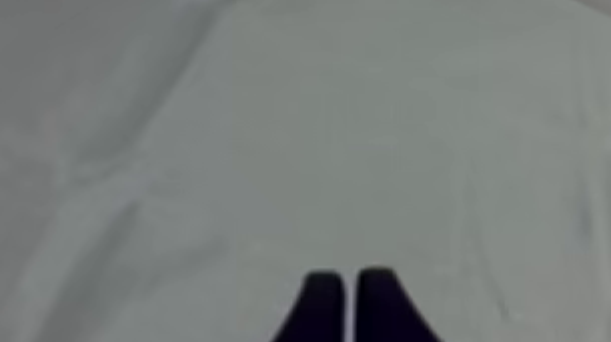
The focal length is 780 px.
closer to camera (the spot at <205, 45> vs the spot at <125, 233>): The spot at <125, 233>
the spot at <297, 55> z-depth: 44.1 centimeters
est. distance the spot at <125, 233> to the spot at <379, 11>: 24.2 centimeters
